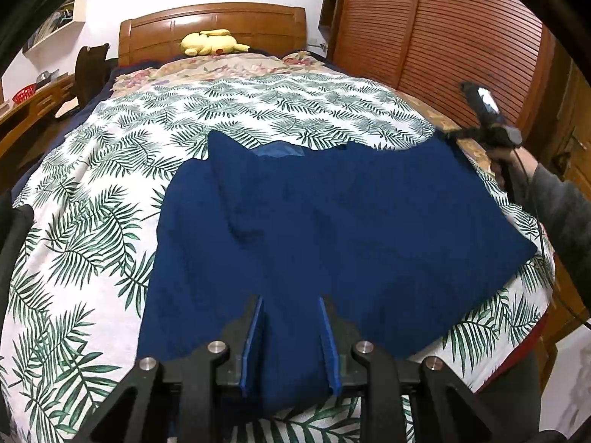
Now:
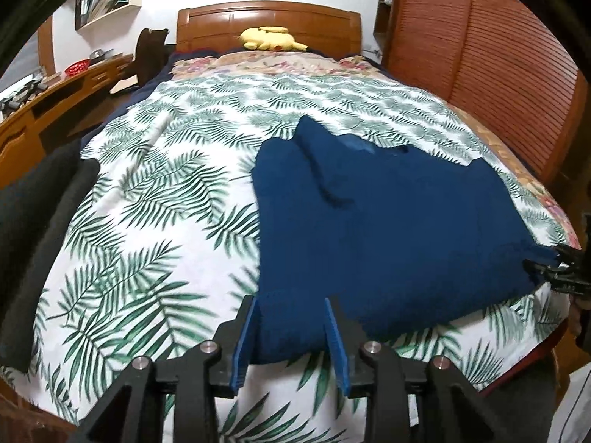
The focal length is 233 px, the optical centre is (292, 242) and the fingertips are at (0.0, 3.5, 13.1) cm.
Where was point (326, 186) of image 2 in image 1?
[231, 215]
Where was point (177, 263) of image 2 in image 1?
[90, 331]
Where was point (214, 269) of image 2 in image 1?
[126, 332]
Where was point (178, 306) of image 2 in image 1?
[96, 380]
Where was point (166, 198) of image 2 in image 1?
[86, 248]
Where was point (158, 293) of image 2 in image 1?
[79, 365]
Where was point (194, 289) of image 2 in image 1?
[107, 360]
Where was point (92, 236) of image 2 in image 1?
[27, 297]
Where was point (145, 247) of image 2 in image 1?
[67, 310]
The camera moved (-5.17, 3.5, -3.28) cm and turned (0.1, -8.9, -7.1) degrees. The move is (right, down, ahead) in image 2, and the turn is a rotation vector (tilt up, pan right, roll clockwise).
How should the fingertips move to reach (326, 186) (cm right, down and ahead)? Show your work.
Same point in image 1: (231, 215)
Lens distortion: small
Corrected for the turn = (231, 215) rotated by (-0.1, 8.9, 7.1) degrees = (272, 211)
Parallax in x = 272 - 326 = -54 px
Pixels from centre = 272 - 292 = -20 px
Depth = (focal length · move right - pixels from centre · move ahead) / parallax = (233 · (-5.17) - (-20) · (-3.28)) / (-54) = (-1204.61 - 65.6) / (-54) = -1270.21 / (-54) = 23.5 cm
Right of the camera ≈ 3.5 cm
Down from the camera ≈ -5.9 cm
Offset = (right, down, depth) - fingertips = (3.5, -5.9, 23.5) - (0.0, 3.5, 13.1) = (3.5, -9.4, 10.4) cm
If I closed now, would that point be between the fingertips? no
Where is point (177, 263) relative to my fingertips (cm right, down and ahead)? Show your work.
Same point in image 1: (90, 331)
Lens distortion: too large to triangulate
Depth by eye ≈ 18.5 cm
Right of the camera ≈ -10.0 cm
Down from the camera ≈ 1.8 cm
Offset = (right, down, depth) - fingertips = (-10.0, 1.8, 18.5) - (0.0, 3.5, 13.1) = (-10.0, -1.7, 5.4) cm
If I closed now, would that point be between the fingertips? no
